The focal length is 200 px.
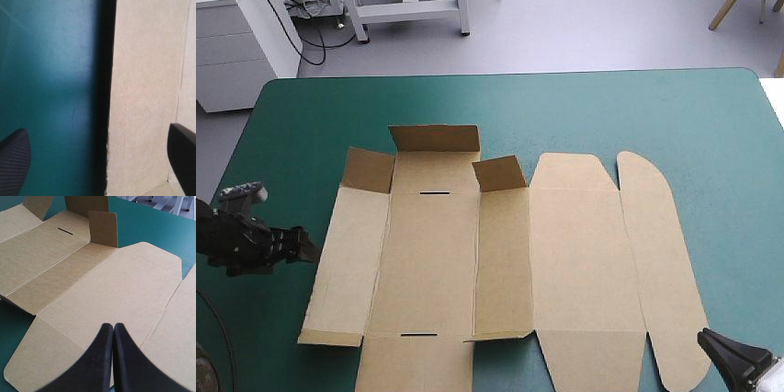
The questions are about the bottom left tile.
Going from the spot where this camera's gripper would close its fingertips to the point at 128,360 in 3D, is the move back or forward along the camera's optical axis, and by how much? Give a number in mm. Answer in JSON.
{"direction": "back", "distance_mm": 43}

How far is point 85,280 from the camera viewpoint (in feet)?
1.504

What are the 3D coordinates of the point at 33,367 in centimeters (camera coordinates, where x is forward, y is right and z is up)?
(31.7, -9.5, -11.0)

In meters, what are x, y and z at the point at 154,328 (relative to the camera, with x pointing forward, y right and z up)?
(0.373, 0.104, -0.064)

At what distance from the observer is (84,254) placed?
52.8 cm

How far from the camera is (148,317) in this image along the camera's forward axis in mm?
389

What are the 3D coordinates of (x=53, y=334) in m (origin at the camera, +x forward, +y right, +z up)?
(0.358, -0.076, -0.070)

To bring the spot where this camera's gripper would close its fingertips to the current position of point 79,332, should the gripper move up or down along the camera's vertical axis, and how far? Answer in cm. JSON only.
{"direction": "down", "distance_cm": 4.1}

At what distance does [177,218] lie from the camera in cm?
70.6

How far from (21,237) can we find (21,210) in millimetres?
130

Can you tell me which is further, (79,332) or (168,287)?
(168,287)

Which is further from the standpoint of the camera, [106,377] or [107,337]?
[107,337]

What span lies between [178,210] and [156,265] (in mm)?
1488

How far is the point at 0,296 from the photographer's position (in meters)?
0.367

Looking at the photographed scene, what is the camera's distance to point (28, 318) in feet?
1.255

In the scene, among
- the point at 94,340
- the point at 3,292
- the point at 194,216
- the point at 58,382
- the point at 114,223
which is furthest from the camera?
the point at 194,216

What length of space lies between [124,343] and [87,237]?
53.3cm

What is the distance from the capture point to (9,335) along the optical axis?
35.8cm

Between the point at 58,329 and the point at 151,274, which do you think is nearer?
the point at 58,329

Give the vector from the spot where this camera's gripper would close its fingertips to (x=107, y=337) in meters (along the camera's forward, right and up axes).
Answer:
(-0.023, -0.004, 0.006)

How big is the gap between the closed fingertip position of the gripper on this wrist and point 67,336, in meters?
0.246

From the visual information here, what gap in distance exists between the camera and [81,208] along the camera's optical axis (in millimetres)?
660

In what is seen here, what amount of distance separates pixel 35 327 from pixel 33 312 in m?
0.035

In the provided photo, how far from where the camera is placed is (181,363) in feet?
1.075

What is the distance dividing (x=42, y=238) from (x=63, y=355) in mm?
367

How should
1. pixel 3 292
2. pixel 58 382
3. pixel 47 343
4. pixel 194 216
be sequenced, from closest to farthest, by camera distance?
1. pixel 58 382
2. pixel 47 343
3. pixel 3 292
4. pixel 194 216

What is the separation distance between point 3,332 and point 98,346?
317mm
